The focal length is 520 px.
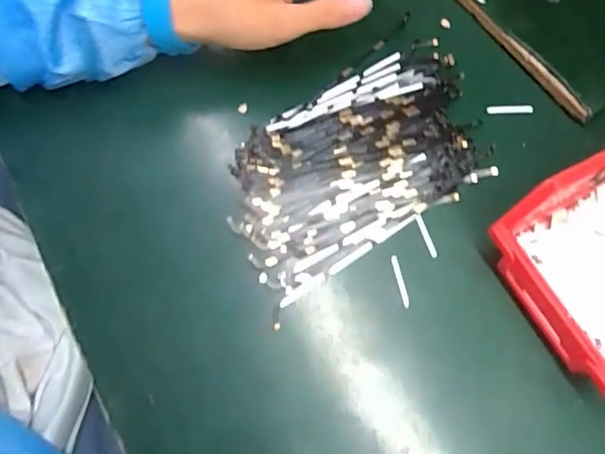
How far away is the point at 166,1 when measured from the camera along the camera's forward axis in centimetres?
33.1

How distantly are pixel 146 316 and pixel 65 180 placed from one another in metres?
0.113

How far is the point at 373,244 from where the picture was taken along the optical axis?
33.4cm

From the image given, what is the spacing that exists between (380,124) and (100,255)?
20.5cm

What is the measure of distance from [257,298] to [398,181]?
120 mm

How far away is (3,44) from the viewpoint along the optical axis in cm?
34.9

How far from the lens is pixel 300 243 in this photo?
0.337 m

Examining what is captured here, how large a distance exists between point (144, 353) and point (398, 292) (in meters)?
0.159

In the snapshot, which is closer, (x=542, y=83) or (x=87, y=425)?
(x=542, y=83)

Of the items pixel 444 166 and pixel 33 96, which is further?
pixel 33 96

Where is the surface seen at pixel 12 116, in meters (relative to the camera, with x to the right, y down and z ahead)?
(-0.208, -0.082, 0.380)

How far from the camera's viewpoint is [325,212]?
1.123 feet

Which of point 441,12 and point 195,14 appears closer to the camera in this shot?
point 195,14

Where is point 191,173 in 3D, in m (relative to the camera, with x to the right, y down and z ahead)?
(-0.077, -0.039, 0.371)

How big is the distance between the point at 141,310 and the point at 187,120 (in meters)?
0.138

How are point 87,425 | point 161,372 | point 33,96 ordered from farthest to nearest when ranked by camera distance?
1. point 87,425
2. point 33,96
3. point 161,372

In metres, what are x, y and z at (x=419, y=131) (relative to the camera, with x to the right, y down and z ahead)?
(0.081, -0.066, 0.351)

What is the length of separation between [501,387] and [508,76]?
0.695 feet

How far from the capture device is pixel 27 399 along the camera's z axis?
434 mm

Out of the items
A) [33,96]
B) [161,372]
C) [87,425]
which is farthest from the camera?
[87,425]

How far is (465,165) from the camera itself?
34.6cm

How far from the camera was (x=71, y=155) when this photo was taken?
371 mm

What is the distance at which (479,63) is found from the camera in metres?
0.373
